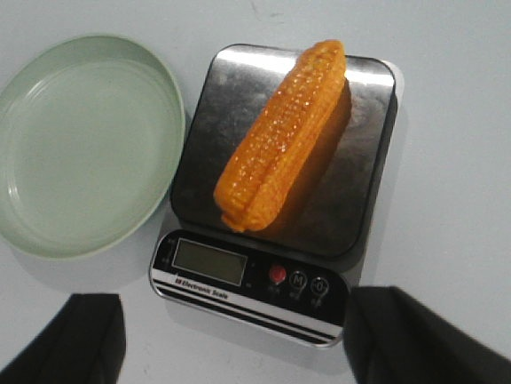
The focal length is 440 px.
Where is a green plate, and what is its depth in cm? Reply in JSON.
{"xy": [82, 141], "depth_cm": 39.3}
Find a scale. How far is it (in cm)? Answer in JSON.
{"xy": [283, 280], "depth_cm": 30.1}
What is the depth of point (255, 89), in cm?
32.5
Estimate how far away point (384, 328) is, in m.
0.094
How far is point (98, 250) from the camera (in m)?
0.339
